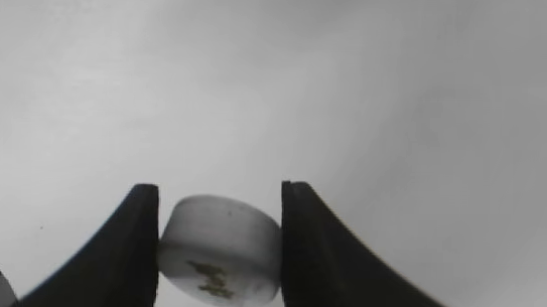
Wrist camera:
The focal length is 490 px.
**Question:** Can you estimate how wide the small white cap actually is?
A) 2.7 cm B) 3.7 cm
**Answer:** A) 2.7 cm

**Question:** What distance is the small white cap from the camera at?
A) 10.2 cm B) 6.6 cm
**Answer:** A) 10.2 cm

